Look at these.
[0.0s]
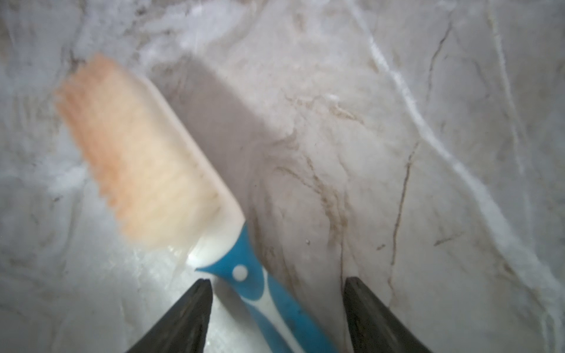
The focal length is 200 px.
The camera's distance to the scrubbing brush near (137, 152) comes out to 79 mm.
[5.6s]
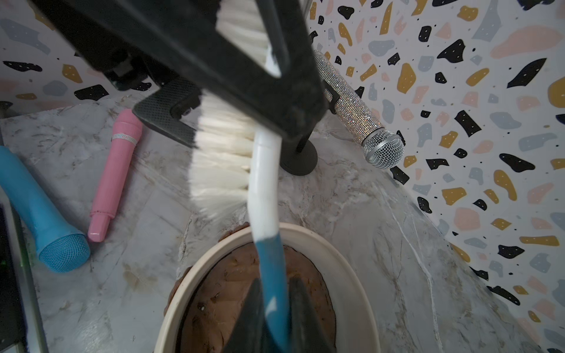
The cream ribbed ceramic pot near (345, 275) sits 250 mm from the camera.
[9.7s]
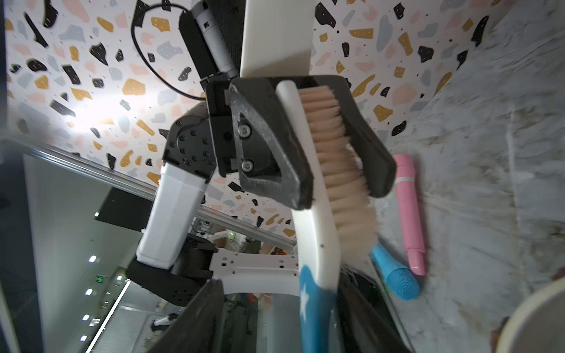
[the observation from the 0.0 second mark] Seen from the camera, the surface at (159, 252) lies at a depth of 104 mm.
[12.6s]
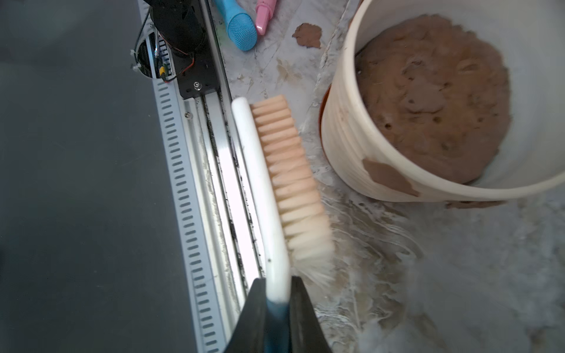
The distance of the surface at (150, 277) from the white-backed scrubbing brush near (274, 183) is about 329 mm.
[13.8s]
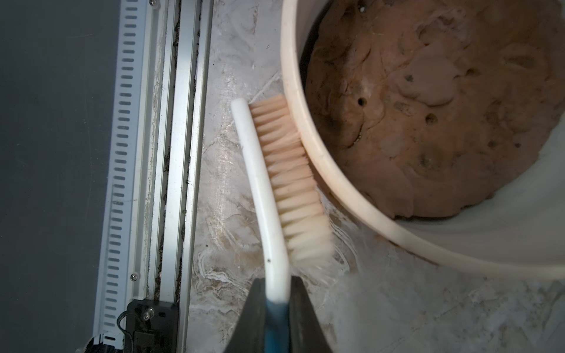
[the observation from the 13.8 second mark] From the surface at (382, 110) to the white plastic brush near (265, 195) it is 114 mm.
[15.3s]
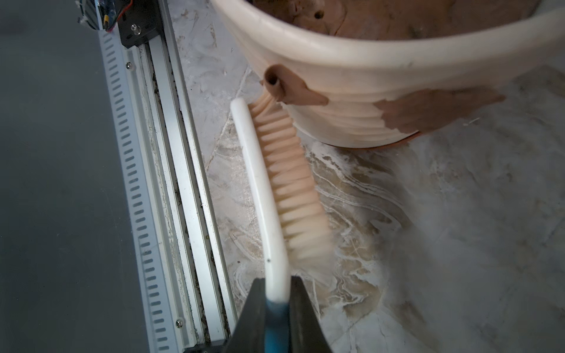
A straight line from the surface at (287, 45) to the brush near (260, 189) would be 54 mm long.
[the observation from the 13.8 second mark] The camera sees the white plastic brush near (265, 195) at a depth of 83 mm.
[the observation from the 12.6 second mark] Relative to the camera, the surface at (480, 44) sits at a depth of 215 mm.
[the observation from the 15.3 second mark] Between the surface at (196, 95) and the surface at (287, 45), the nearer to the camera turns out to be the surface at (287, 45).
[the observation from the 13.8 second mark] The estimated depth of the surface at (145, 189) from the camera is 275 mm.
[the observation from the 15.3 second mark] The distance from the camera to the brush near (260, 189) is 84 mm.
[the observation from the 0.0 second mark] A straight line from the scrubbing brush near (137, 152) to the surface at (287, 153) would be 66 mm long.
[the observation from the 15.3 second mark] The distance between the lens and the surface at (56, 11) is 353 mm.
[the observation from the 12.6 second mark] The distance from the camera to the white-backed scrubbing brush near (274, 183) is 93 mm.
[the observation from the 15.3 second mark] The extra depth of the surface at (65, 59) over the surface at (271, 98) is 237 mm.
